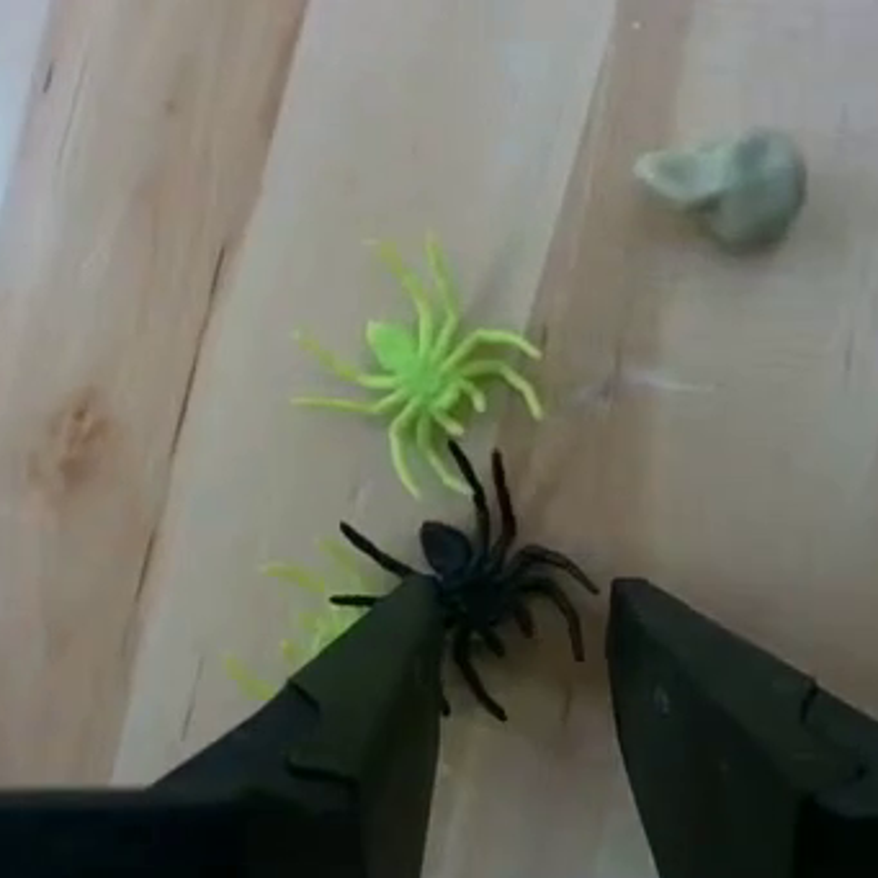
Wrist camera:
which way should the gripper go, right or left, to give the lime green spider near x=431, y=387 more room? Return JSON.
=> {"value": "right"}
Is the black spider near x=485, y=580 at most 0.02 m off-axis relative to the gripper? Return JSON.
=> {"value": true}
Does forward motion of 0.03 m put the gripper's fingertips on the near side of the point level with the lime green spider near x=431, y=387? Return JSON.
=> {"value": false}
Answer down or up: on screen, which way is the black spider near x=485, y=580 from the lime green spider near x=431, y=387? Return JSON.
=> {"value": "down"}
